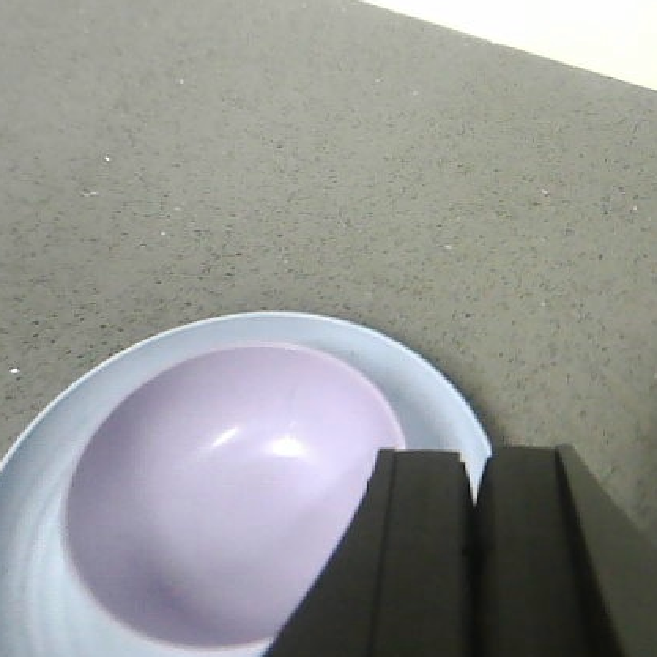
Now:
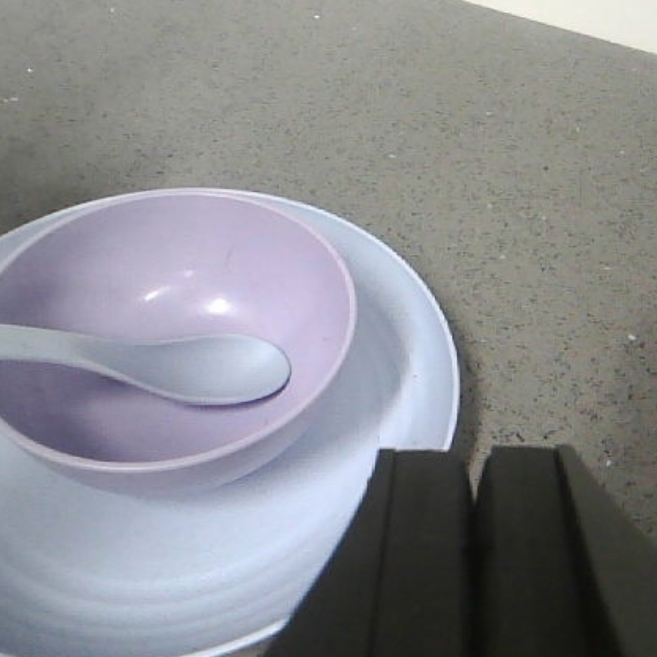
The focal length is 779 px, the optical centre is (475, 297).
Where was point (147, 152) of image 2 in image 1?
[216, 250]
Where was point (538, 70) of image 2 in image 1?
[597, 135]
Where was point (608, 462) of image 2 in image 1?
hidden
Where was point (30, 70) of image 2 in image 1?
[107, 158]
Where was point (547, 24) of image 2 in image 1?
[609, 77]
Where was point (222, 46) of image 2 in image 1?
[287, 121]
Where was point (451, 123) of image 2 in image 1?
[507, 205]
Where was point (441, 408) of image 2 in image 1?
hidden
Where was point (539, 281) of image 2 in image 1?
[589, 393]
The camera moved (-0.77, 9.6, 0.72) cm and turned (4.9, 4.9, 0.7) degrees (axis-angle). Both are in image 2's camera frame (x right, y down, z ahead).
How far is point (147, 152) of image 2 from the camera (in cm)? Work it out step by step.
Match in image 1: (216, 250)
Lens distortion: small
Without the rotation = (216, 250) rotated by (-4.9, -4.9, -0.7) degrees = (140, 320)
Shift in y = 320 - 152 = 168 px
Pixels from centre = 320 - 297 = 23 px
Depth = (focal length * move down - pixels from centre * move ahead) / shift = (779 * 9.6 - 23 * 0.72) / 168 = (7478.4 - 16.56) / 168 = 7461.84 / 168 = 44.4 cm
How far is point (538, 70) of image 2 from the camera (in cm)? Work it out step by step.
Match in image 1: (597, 135)
Lens distortion: small
Without the rotation = (597, 135) rotated by (-4.9, -4.9, -0.7) degrees = (527, 204)
Shift in y = 204 - 70 = 134 px
Pixels from centre = 204 - 297 = -93 px
Depth = (focal length * move down - pixels from centre * move ahead) / shift = (779 * 9.6 - (-93) * 0.72) / 134 = (7478.4 - (-66.96)) / 134 = 7545.36 / 134 = 56.3 cm
